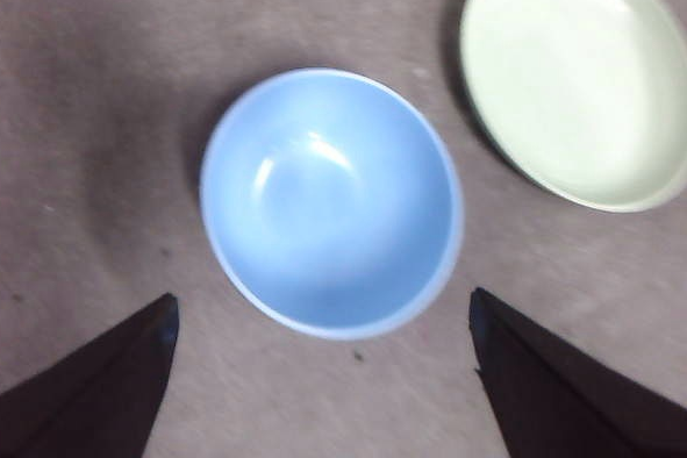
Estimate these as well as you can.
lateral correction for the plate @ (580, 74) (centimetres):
right 19.0
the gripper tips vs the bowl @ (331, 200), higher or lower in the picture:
lower
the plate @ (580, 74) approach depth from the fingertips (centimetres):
29.7
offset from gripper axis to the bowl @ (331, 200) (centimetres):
right 0.2; down 5.0
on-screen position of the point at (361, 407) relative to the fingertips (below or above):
below
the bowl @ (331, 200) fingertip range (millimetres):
191
